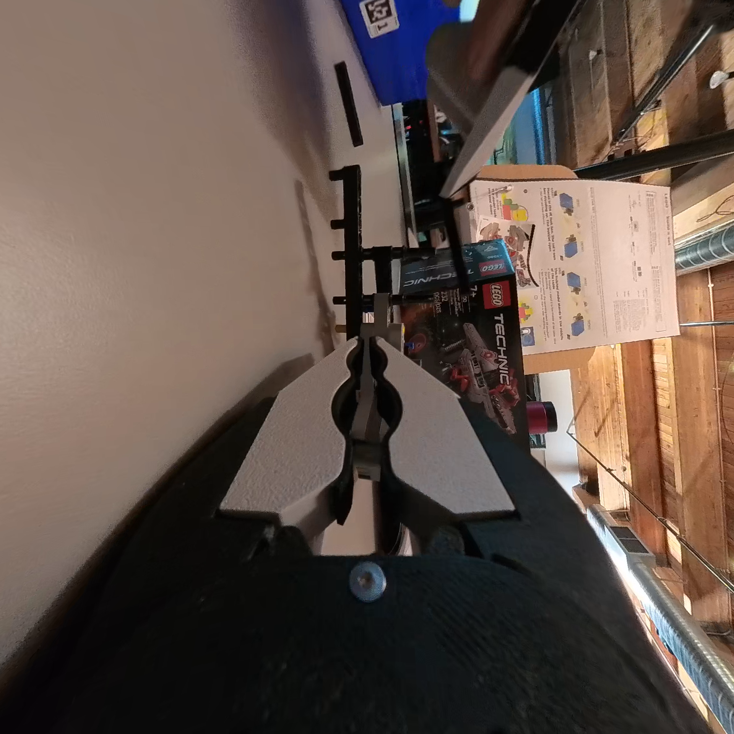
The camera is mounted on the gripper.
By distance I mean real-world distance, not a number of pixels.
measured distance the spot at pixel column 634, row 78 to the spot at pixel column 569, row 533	270.0 in.
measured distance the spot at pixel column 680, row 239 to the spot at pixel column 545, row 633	171.2 in.
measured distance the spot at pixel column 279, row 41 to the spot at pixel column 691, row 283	199.0 in.
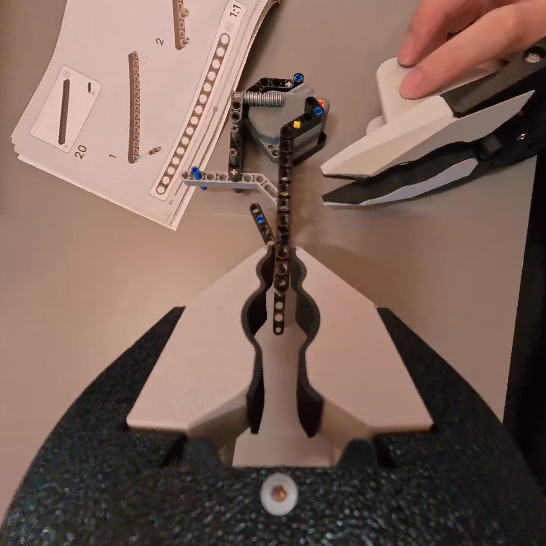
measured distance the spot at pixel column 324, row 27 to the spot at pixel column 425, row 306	8.9 in.
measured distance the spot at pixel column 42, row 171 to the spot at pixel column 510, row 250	14.0 in.
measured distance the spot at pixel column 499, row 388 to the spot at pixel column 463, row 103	8.1 in.
